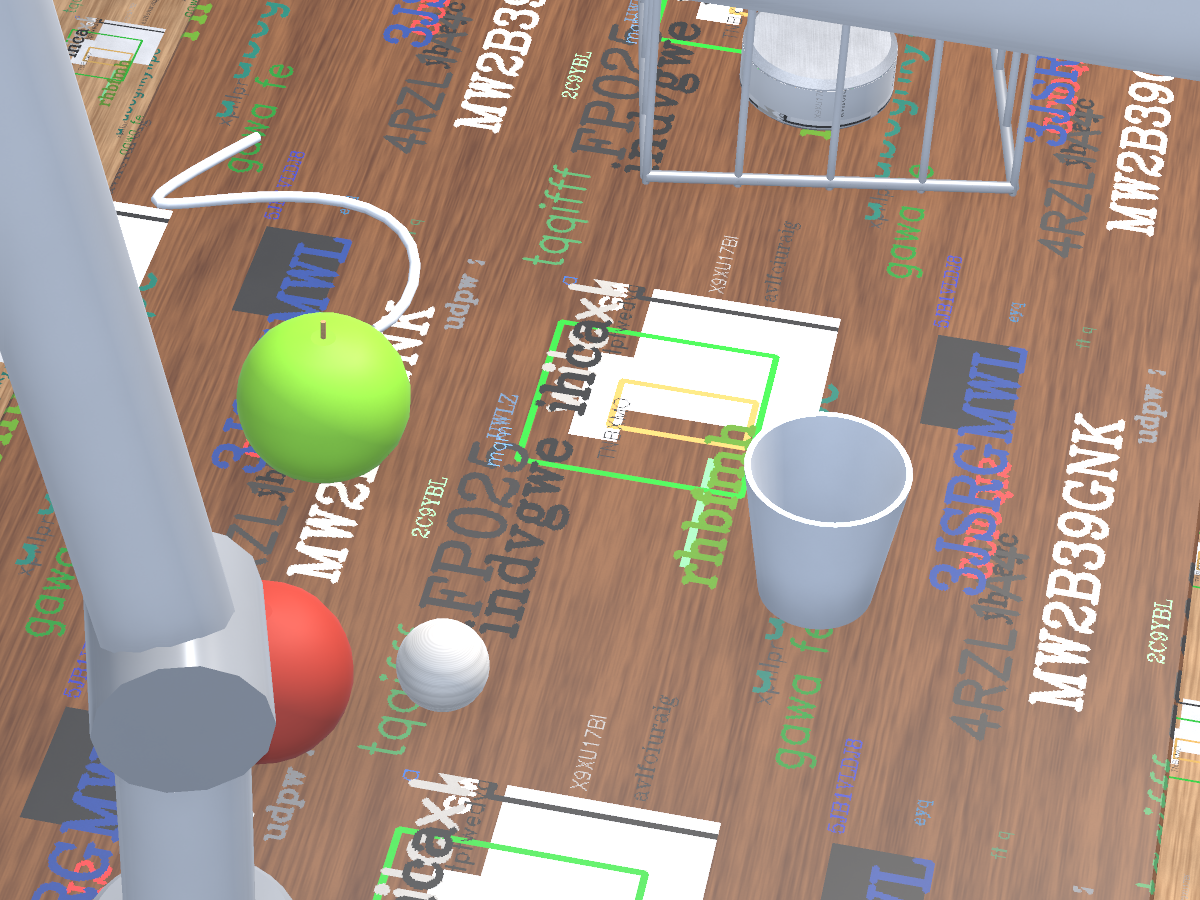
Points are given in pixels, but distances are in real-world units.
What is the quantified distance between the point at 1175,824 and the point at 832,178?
3.342 feet

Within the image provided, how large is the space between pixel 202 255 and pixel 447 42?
22.6 cm

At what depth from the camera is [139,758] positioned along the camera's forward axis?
4.937ft

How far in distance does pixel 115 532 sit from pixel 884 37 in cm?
80.1

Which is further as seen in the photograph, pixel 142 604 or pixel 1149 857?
pixel 1149 857

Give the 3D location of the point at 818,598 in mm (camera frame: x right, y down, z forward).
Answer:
(102, 69, 1813)

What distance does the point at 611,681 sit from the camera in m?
1.802

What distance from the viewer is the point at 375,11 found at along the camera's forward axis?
7.138ft

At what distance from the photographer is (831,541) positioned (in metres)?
1.779

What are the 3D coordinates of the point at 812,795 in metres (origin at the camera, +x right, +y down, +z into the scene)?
(0.096, 0.156, 1.755)

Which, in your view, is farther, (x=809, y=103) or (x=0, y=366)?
(x=0, y=366)

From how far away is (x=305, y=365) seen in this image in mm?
1842

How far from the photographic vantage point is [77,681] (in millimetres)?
1787

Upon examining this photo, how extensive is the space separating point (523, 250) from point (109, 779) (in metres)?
0.421

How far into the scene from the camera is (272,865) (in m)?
1.711

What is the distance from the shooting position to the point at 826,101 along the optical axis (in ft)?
6.871
